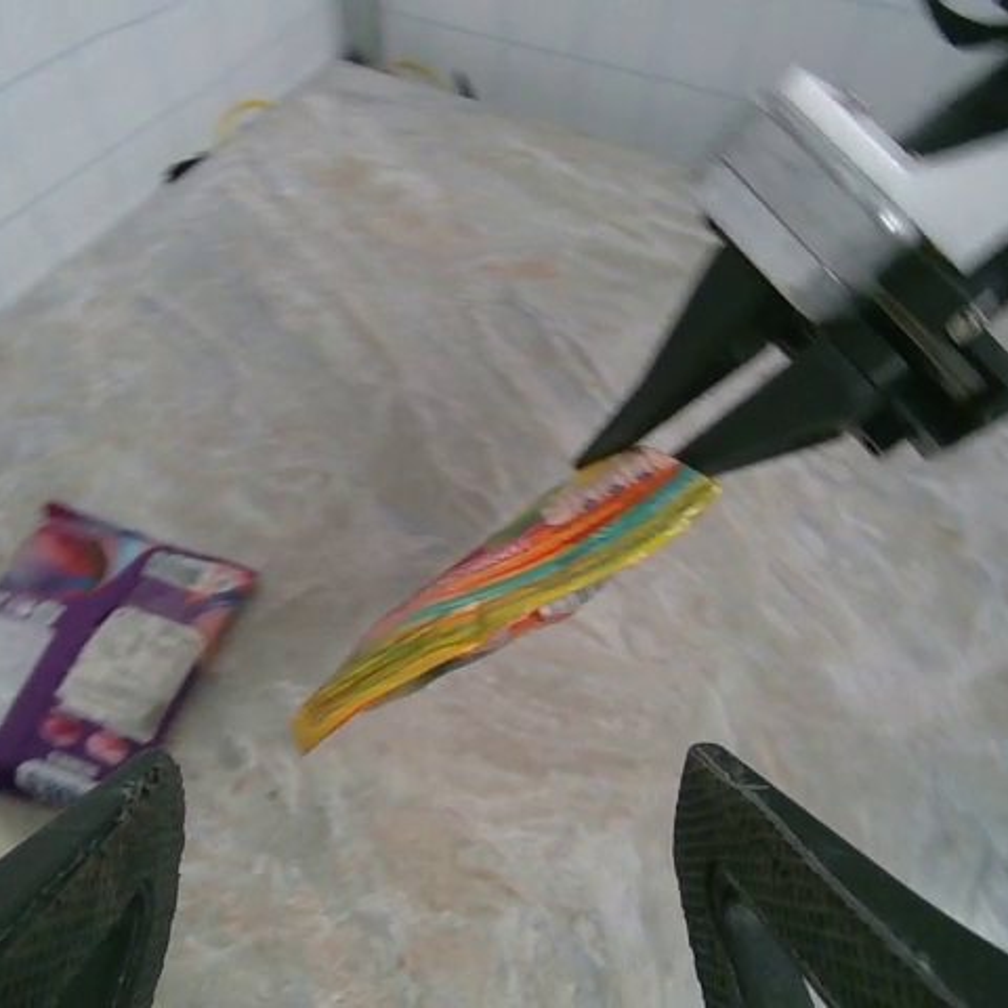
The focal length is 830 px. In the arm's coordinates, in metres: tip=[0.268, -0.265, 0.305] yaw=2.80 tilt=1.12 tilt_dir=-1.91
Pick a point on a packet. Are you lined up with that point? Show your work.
Packet: at (633, 502)
Going straight down, the gripper lands: below the image
Offset right in the image ≈ 0.056 m
Offset up in the image ≈ 0.105 m
Image right, in the arm's axes = (cos(yaw), sin(yaw)) = (cos(2.80), sin(2.80)) = (-0.942, 0.335)
Image up, in the arm's axes = (-sin(yaw), cos(yaw)) = (-0.335, -0.942)
Move = offset right × image right + offset up × image up = 0.056 × (-0.942, 0.335) + 0.105 × (-0.335, -0.942) = (-0.088, -0.080) m
New position = tip + move = (0.268, -0.265) + (-0.088, -0.080) = (0.180, -0.345) m
Length of the move = √((-0.088)² + (-0.080)²) = 0.119 m
Lined up (within 0.02 m)? 0.119 ≥ 0.02, so no
